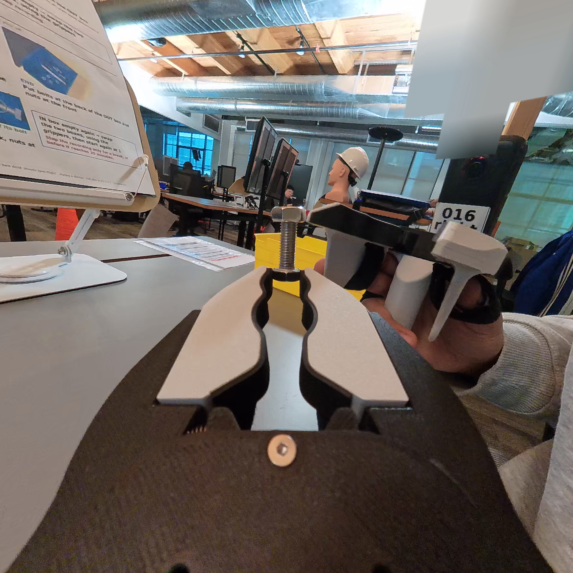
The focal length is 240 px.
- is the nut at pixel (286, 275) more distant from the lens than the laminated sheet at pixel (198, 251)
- No
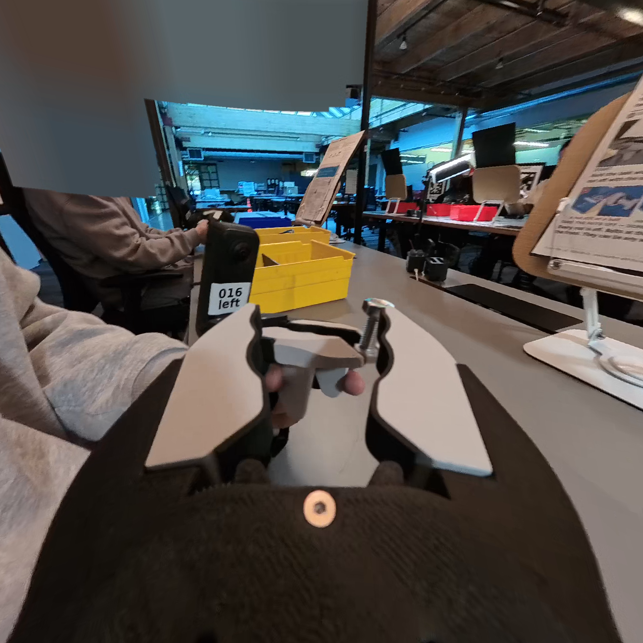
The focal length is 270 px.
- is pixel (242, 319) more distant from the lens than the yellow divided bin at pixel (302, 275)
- No
